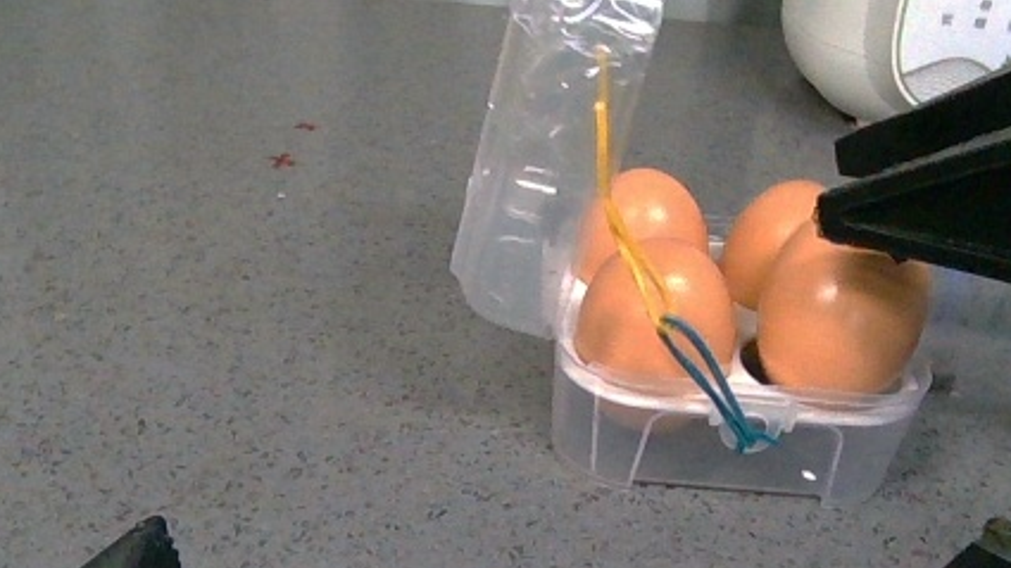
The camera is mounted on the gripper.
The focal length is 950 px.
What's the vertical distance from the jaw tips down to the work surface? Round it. 10 cm.
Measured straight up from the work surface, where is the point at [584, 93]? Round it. 11 cm.
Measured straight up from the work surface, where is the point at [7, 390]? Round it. 0 cm.
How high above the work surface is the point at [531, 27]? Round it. 12 cm.
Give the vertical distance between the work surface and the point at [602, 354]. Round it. 4 cm.
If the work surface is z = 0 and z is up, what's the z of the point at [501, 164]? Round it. 9 cm.
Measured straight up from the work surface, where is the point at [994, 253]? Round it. 8 cm.
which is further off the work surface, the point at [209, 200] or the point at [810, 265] The point at [810, 265].
